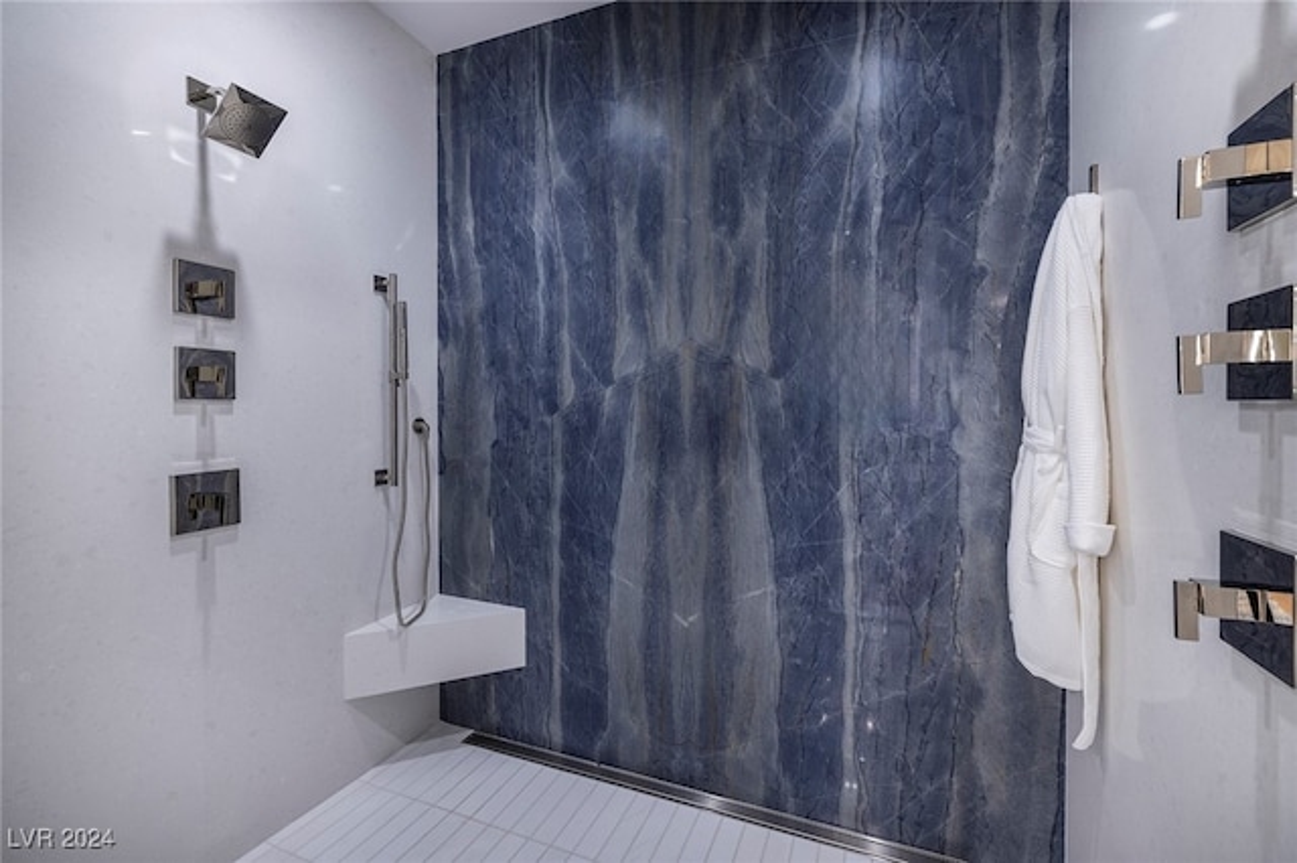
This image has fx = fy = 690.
> Where along the depth axis is the wall-mounted shower head, counting from the camera in metres?
1.58
> Work out how far the chrome wall fixture at <394, 375> is from the wall-mounted shower head at <236, 116>. Use metres.
0.80
> distance camera the chrome wall fixture at <394, 375>
Use metres.
2.15
> Estimate how far the point at <943, 246> lies from the point at <1024, 691> in the physical scene. Use metres.
1.13
> Please report the distance between the lens and the point at <943, 246>. Use metres.
1.75
